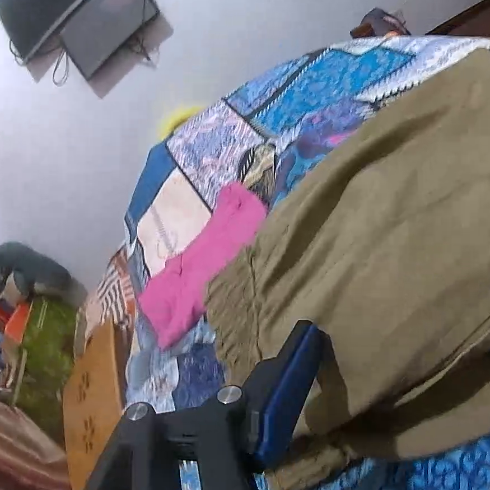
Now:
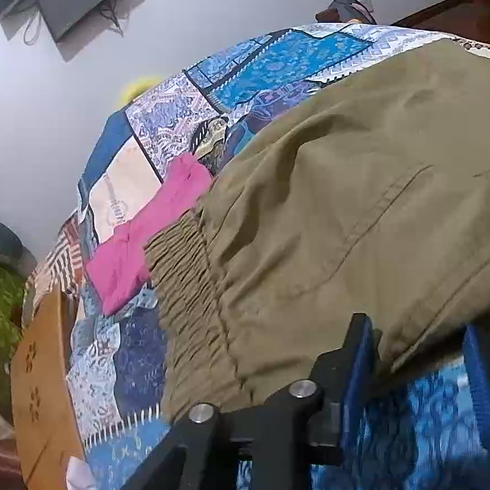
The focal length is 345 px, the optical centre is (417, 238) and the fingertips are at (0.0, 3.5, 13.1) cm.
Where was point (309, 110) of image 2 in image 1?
[364, 132]
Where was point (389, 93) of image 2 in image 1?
[446, 108]
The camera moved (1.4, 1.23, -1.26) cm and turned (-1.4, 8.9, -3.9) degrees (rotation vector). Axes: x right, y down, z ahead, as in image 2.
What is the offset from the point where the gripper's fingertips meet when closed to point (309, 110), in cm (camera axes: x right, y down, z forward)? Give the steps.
Match in image 1: (364, 132)
Lens distortion: too large to triangulate
Estimated depth ≈ 26.0 cm
Right of the camera ≈ -8.9 cm
Down from the camera ≈ -10.5 cm
From the fingertips = (right, down, depth) - fingertips = (-8.9, -10.5, 26.0) - (0.0, 3.5, 13.1) = (-8.9, -14.0, 12.9) cm
Between the fingers? no
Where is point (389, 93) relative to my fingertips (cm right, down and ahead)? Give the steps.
Match in image 1: (446, 108)
Lens distortion: too large to triangulate
Estimated depth ≈ 27.6 cm
Right of the camera ≈ -2.4 cm
Down from the camera ≈ -12.4 cm
From the fingertips = (right, down, depth) - fingertips = (-2.4, -12.4, 27.6) - (0.0, 3.5, 13.1) = (-2.4, -15.9, 14.5) cm
Between the fingers? no
